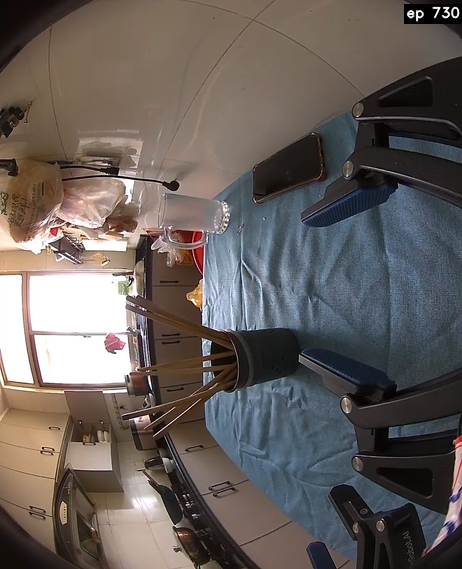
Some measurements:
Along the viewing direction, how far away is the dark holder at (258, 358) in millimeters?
252
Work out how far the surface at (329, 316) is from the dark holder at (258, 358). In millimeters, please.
100
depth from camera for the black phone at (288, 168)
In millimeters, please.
297
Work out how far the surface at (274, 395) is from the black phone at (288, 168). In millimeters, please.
367
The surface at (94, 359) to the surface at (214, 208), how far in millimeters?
2050
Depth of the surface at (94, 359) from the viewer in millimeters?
1680
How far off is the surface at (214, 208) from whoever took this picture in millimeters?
468
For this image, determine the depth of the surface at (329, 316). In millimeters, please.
250
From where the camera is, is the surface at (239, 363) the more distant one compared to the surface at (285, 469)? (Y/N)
N
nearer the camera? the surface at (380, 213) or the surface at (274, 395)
surface at (380, 213)
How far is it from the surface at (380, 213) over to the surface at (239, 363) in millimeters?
226
